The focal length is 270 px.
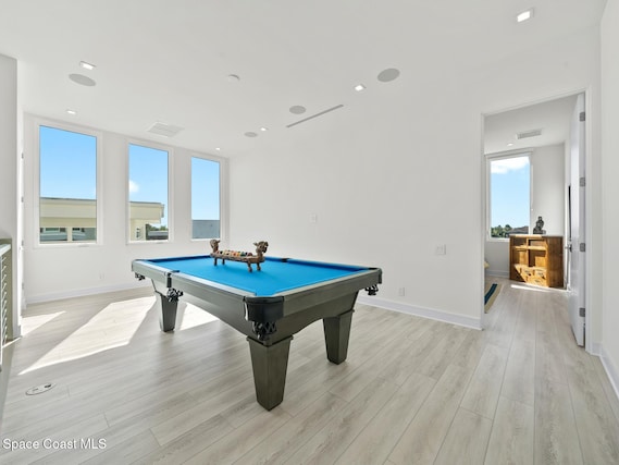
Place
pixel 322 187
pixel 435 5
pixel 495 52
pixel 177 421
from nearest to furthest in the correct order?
pixel 177 421 → pixel 435 5 → pixel 495 52 → pixel 322 187

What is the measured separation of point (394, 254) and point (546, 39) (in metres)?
2.60

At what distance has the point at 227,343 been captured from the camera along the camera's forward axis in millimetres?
2607

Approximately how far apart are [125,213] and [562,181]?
27.6 feet

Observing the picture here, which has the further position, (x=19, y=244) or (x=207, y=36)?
(x=19, y=244)

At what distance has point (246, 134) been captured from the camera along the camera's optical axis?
16.3 feet

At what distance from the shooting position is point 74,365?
2179 millimetres

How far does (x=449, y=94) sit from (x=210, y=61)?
2.72 meters

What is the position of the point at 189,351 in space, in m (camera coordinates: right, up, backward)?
(-1.08, -1.07, -2.44)

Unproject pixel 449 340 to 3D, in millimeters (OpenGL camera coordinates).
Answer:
(1393, -1070, -2706)

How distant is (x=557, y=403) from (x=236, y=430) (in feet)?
6.56

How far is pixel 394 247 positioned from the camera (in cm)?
370

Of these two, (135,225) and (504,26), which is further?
(135,225)

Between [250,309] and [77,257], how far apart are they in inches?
181

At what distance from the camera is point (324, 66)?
2.91 m

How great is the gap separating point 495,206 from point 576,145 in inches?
160

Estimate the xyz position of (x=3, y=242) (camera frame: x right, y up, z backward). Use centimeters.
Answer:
(-300, -10, -263)

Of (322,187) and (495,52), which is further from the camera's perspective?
(322,187)

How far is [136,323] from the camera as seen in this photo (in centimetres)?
310

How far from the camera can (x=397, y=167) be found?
3.65 metres

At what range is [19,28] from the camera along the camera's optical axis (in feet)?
7.60

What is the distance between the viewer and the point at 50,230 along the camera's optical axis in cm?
425

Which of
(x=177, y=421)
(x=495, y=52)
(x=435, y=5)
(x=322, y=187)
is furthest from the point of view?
(x=322, y=187)
